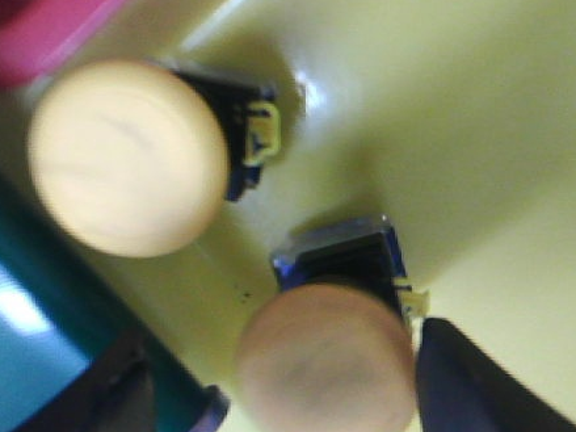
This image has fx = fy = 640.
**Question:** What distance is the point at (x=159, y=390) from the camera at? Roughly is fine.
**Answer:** Approximately 6 in.

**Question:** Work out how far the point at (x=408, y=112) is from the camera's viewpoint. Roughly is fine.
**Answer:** Somewhere near 8 in.

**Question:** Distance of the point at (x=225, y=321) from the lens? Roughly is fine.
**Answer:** The camera is 8 in from the point at (x=225, y=321).

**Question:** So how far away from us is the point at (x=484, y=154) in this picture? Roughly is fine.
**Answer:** Looks like 8 in.

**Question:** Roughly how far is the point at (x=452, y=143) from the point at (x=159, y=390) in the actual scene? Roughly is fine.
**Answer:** 4 in

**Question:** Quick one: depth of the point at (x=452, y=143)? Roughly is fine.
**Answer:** About 8 in.

